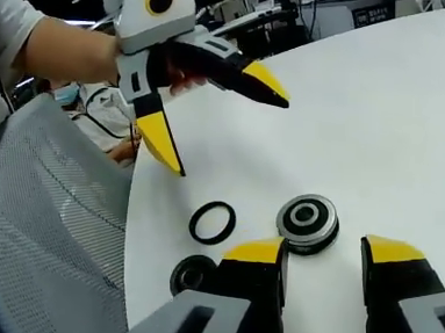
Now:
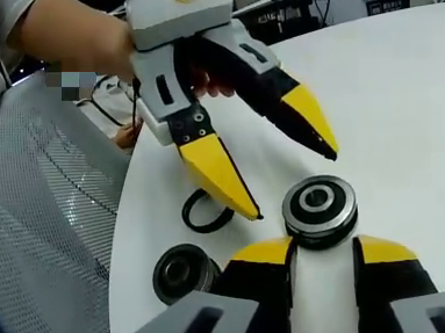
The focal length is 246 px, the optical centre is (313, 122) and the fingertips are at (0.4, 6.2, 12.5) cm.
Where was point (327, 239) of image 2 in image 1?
[313, 247]
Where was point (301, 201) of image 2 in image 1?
[292, 216]
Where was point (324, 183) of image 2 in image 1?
[311, 202]
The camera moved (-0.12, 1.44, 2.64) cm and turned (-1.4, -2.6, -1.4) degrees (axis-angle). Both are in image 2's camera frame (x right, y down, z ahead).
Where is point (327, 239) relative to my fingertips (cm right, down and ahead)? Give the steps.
In image 1: (313, 247)
Lens distortion: too large to triangulate
Estimated depth ~ 11.9 cm
Right of the camera ~ 0.7 cm
Down from the camera ~ 6.1 cm
Offset = (right, down, depth) - fingertips = (0.7, 6.1, 11.9) - (0.4, 6.2, 12.5) = (0.3, -0.1, -0.6) cm
Between the fingers? yes
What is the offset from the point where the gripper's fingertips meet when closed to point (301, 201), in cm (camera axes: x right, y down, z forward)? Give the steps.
In image 1: (292, 216)
Lens distortion: small
With the camera's turn undone = (292, 216) rotated by (1.4, 2.6, 1.4) degrees = (301, 209)
Disparity in y = 209 - 201 = 8 px, too small to triangulate
Estimated depth ~ 13.2 cm
Right of the camera ~ -0.7 cm
Down from the camera ~ 4.4 cm
Offset = (right, down, depth) - fingertips = (-0.7, 4.4, 13.2) - (0.4, 6.2, 12.5) = (-1.1, -1.8, 0.7) cm
Between the fingers? maybe
